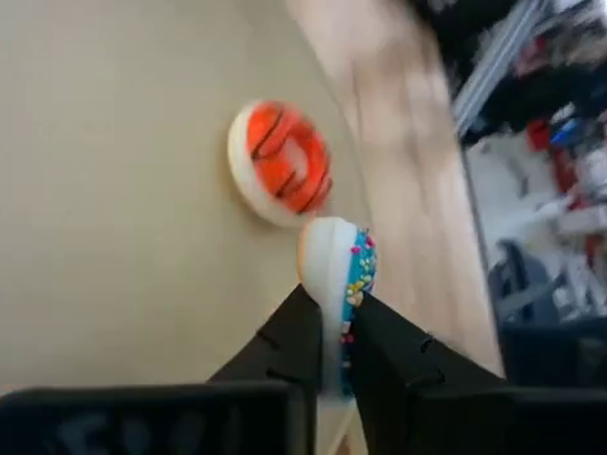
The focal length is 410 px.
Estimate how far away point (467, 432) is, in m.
0.044
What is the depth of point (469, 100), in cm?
40.3
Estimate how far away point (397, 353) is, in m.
0.069
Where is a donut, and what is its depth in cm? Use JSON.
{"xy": [337, 245], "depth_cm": 9.6}
